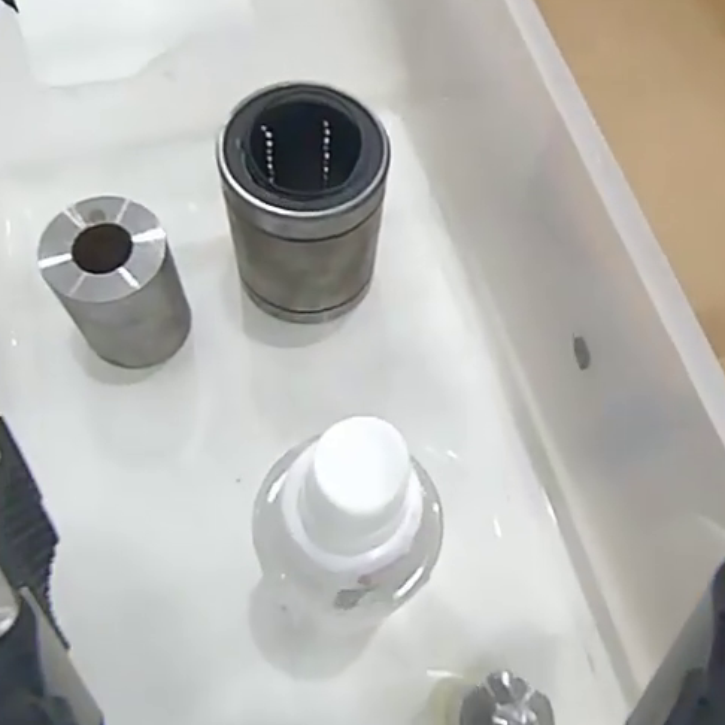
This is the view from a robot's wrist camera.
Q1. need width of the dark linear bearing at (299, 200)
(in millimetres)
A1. Around 46mm.

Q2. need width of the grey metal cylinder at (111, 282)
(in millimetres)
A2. Around 37mm.

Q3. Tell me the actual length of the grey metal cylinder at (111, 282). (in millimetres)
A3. Around 58mm.

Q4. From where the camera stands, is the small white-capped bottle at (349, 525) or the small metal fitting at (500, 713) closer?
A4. The small white-capped bottle.

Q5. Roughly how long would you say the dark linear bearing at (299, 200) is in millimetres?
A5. Around 80mm.

